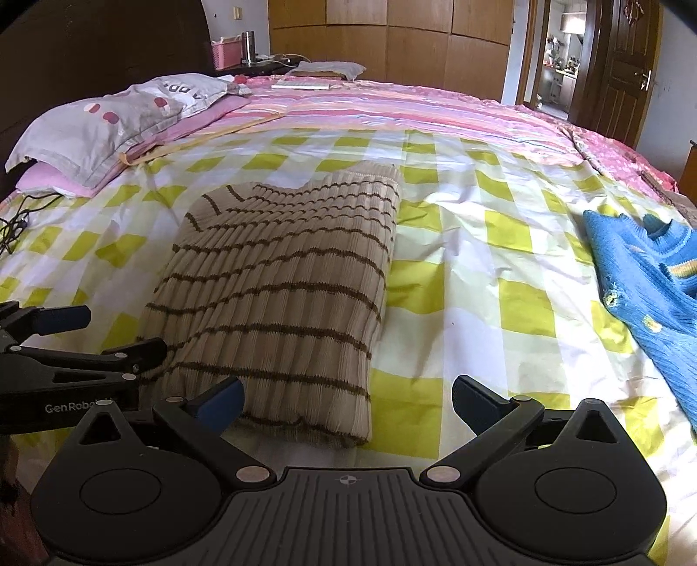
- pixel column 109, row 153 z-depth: 437 millimetres
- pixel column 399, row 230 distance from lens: 318 millimetres
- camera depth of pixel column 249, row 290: 194 millimetres
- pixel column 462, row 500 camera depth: 48 millimetres
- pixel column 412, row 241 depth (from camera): 304 millimetres
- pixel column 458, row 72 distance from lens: 1709 millimetres
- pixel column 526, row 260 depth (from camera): 298 millimetres
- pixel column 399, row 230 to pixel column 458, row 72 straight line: 2144 millimetres
